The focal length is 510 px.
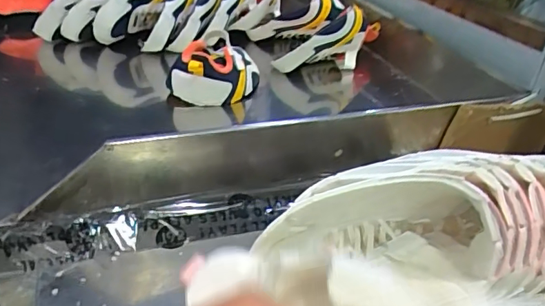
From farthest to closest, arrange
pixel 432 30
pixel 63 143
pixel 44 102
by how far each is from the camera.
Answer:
pixel 432 30, pixel 44 102, pixel 63 143

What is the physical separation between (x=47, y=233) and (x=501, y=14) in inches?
43.62

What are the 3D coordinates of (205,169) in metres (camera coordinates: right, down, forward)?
(-0.082, 0.020, 0.620)

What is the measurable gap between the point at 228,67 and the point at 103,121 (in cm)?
22.6

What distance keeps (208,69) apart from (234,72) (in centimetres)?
6.7

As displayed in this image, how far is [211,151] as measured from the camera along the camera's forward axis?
1.973 feet

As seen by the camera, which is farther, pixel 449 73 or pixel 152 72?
pixel 449 73

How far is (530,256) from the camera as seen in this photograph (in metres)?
0.463

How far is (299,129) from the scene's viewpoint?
2.062 feet

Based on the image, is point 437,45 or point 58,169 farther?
point 437,45

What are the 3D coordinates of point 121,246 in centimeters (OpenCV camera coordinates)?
(-17.1, 10.6, 57.7)

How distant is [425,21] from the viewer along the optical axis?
114.4cm

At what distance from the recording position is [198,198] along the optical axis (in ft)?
2.026

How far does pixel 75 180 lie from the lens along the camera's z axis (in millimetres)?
553

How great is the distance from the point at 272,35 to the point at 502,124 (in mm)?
620

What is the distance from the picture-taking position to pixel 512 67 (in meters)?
1.134

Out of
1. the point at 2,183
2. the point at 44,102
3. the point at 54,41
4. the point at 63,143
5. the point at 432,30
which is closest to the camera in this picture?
the point at 2,183

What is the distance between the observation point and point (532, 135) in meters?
0.794

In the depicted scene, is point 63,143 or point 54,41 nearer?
point 63,143

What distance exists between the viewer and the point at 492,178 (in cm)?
48.4

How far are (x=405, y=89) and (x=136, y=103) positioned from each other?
0.573 m

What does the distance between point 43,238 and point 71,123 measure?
25.8cm

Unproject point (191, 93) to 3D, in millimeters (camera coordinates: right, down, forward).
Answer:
(-136, -100, 860)
